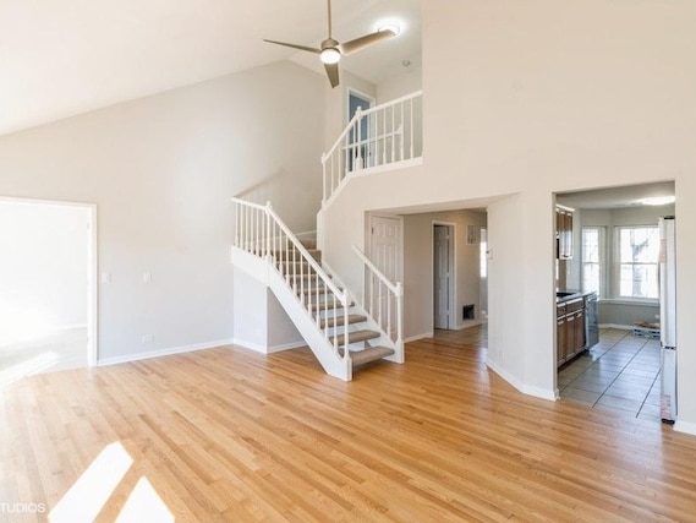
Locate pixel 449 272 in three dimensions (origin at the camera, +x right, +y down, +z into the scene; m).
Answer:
(2.04, 0.22, 7.78)

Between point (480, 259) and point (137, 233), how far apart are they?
21.9 ft

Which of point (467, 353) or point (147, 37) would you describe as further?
point (467, 353)

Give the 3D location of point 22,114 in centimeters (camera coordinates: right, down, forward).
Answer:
(-334, -151, 375)

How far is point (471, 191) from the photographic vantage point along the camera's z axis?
173 inches

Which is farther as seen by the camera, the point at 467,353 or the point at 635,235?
the point at 635,235

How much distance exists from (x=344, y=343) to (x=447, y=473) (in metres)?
2.40

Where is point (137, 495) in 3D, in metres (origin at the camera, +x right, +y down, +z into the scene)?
(-1.29, 1.43, 2.27)

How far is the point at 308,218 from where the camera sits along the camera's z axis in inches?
301

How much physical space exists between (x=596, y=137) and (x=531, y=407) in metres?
2.58

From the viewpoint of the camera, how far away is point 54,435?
9.99 ft

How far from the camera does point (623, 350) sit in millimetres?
6069

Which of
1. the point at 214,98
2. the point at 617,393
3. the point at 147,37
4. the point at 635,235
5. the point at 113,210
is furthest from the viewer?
the point at 635,235

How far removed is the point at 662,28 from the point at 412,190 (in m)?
2.66

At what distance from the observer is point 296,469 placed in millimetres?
2598

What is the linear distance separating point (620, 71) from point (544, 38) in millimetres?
799

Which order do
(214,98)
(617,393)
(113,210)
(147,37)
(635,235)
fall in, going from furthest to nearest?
(635,235)
(214,98)
(113,210)
(617,393)
(147,37)

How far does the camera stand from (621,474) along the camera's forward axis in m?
2.61

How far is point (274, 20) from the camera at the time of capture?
4.69 m

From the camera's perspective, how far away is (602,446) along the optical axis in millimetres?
2993

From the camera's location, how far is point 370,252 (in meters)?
5.75

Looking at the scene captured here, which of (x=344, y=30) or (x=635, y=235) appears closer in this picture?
(x=344, y=30)

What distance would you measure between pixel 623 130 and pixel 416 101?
4953 mm
